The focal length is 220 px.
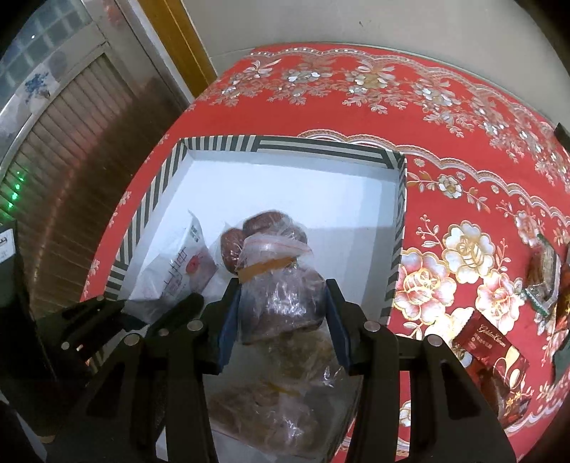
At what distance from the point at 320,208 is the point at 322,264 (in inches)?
1.83

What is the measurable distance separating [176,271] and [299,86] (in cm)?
28.6

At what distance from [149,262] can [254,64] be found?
0.391 meters

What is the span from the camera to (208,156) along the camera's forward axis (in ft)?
0.724

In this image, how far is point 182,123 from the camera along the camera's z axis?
28.7cm

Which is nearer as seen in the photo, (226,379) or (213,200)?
(226,379)

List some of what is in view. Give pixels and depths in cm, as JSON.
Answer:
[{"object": "striped box", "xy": [400, 199], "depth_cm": 13.8}]

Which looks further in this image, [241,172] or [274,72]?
[274,72]

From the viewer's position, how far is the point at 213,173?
0.218 m

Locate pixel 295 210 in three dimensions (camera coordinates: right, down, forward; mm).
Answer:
(11, -18, 179)

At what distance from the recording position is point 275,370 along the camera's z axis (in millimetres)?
106

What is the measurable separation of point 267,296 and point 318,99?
0.252 meters

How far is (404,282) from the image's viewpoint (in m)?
0.141

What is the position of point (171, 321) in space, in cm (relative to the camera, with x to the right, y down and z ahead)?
(-7.2, 5.7, 12.1)

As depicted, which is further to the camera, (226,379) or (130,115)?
(130,115)

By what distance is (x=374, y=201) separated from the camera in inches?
6.58

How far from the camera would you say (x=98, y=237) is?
373mm

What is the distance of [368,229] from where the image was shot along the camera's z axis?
0.524 feet
